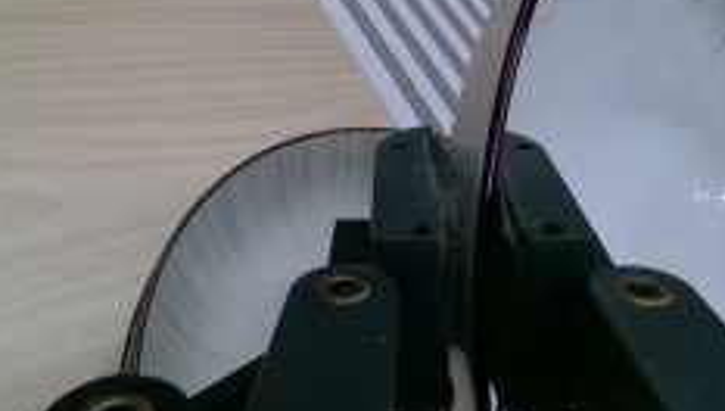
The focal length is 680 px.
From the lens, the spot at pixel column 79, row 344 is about 7.4 in away.
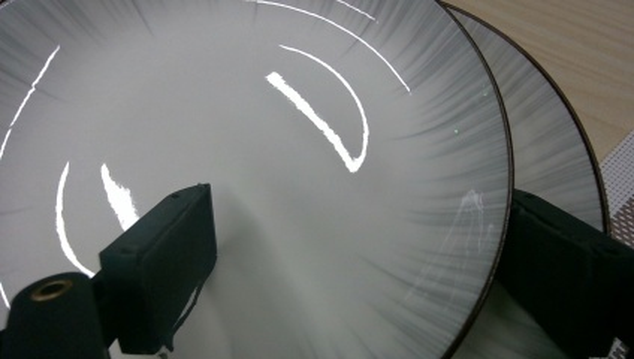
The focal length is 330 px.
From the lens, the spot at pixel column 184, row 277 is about 3.1 in away.
